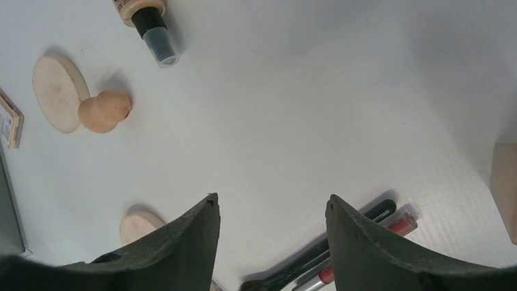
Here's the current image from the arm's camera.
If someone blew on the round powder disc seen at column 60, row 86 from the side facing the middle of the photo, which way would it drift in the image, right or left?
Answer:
left
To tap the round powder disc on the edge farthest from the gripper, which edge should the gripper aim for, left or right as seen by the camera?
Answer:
left
